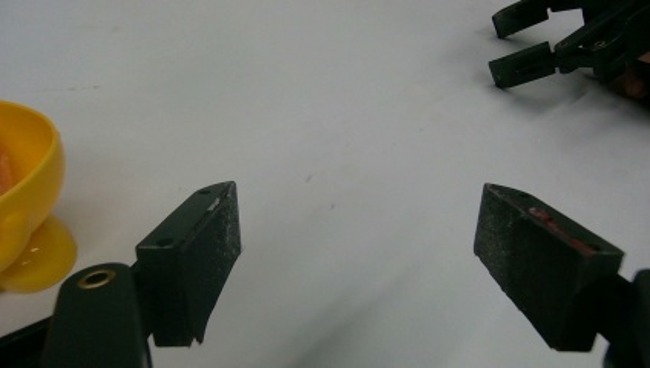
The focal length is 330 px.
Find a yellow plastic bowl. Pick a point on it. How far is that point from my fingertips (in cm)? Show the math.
Where the fingertips would meet: at (353, 206), depth ≈ 11.4 cm
Yellow plastic bowl: at (37, 253), depth ≈ 13.4 cm
Forward = object depth - fingertip depth = 13.4 - 11.4 = 2.0 cm
Right of the fingertips ≈ -12.6 cm
Down from the fingertips ≈ 2.1 cm
Distance = √(forward² + right² + down²) = √(2.0² + (-12.6)² + 2.1²) = 12.9 cm
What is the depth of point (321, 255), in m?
0.16
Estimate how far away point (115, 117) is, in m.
0.20
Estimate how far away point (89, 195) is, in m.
0.17
